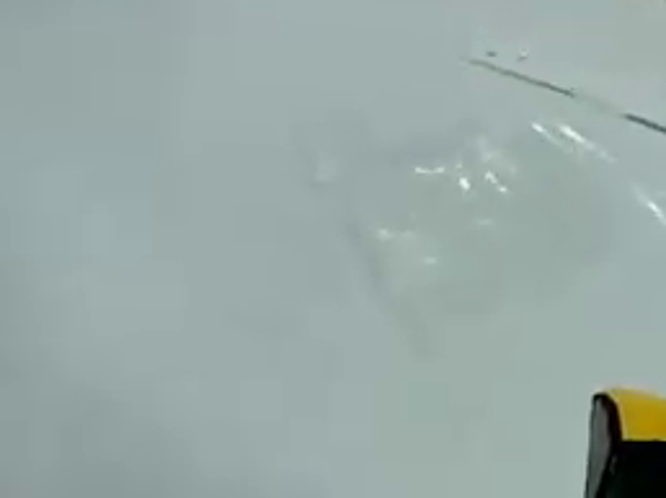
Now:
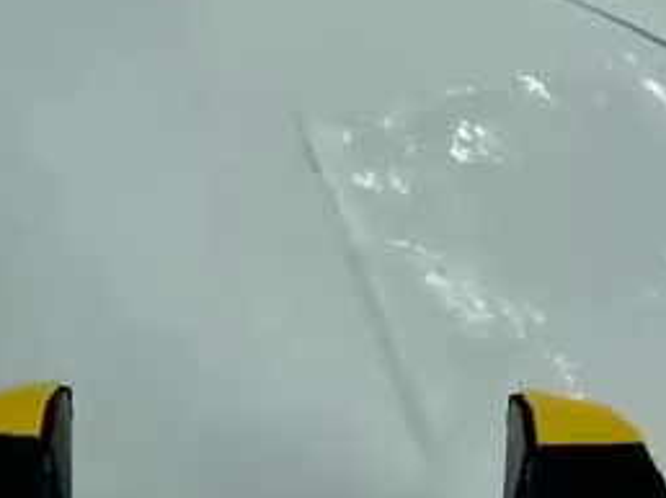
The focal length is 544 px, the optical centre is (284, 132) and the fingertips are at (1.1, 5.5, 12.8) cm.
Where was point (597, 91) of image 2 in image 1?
[529, 138]
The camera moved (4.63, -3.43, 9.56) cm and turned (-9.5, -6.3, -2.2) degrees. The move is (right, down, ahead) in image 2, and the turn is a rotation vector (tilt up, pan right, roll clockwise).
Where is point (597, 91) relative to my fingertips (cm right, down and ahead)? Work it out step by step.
In image 1: (529, 138)
Lens distortion: too large to triangulate
Depth ≈ 28.5 cm
Right of the camera ≈ 18.6 cm
Down from the camera ≈ -2.4 cm
Offset = (right, down, depth) - fingertips = (18.6, -2.4, 28.5) - (1.1, 5.5, 12.8) = (17.5, -7.9, 15.7) cm
Would closing now pinch that exact spot? no
